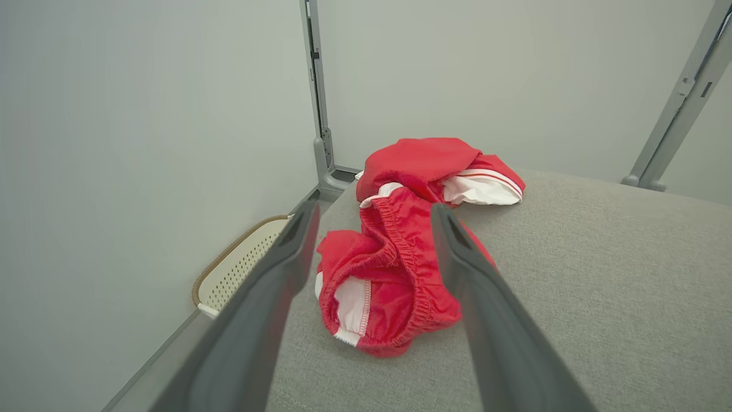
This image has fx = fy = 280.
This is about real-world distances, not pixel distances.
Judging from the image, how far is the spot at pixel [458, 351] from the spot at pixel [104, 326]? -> 53.9 centimetres
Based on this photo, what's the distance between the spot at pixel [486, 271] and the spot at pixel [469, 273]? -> 0.5 centimetres
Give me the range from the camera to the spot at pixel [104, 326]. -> 42.9 centimetres
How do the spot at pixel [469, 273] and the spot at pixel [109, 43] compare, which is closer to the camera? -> the spot at pixel [469, 273]
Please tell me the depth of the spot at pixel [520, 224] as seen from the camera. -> 37.5 centimetres
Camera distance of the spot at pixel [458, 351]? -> 25.3 centimetres
